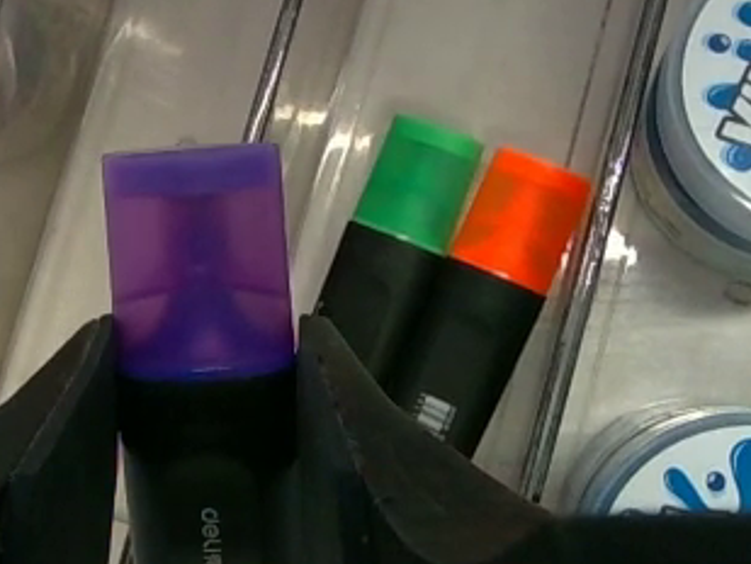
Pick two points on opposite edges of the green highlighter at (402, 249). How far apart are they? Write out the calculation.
True span: about 2.5 cm
Opposite edges: (349, 226), (438, 265)
Span in pixels = sqrt((438 - 349)^2 + (265 - 226)^2) = 97 px
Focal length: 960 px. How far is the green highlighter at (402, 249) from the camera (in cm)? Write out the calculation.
Depth = focal length * true span / span in pixels = 960 * 2.5 / 97 = 24.7 cm
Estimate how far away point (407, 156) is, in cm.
25.4
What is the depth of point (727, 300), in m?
0.245
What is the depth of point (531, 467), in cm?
20.0
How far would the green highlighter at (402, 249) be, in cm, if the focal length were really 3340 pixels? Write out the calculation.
Depth = focal length * true span / span in pixels = 3340 * 2.5 / 97 = 86.1 cm
